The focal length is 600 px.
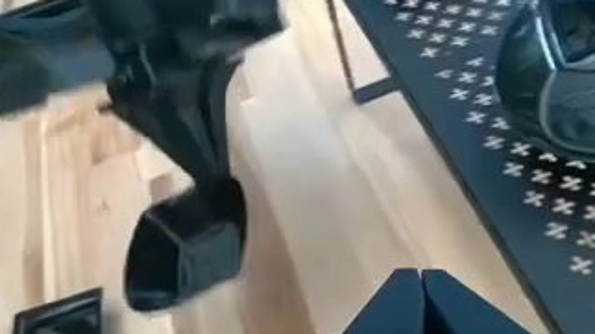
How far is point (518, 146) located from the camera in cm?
23.5

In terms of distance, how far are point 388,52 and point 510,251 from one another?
0.402 ft

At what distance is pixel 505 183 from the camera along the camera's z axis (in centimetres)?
22.6

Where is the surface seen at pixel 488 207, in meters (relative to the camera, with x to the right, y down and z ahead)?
(0.073, 0.015, 0.222)

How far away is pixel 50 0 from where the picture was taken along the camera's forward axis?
2.210ft

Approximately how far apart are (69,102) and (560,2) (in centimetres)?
46.9

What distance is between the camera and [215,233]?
0.356m

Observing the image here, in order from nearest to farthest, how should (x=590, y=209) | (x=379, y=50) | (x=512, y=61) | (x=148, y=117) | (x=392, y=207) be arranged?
(x=590, y=209), (x=512, y=61), (x=379, y=50), (x=148, y=117), (x=392, y=207)

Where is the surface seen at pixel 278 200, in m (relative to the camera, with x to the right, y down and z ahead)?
(-0.013, 0.025, 0.447)

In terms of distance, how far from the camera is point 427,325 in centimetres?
8.2

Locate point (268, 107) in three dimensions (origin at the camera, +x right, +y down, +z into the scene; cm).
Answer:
(-2.2, -4.9, 51.2)

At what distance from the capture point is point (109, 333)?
415mm

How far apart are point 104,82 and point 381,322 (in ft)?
0.867

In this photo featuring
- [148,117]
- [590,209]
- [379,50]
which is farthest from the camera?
[148,117]

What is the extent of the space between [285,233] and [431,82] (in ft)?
0.632

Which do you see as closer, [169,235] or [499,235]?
[499,235]

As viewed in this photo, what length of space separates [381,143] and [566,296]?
10.73 inches

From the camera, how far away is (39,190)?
520 millimetres

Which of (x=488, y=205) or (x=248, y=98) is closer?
(x=488, y=205)

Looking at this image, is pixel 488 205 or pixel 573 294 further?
pixel 488 205

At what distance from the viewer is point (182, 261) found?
0.345 m

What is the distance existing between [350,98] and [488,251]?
0.594 ft

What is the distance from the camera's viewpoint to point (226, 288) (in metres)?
0.412
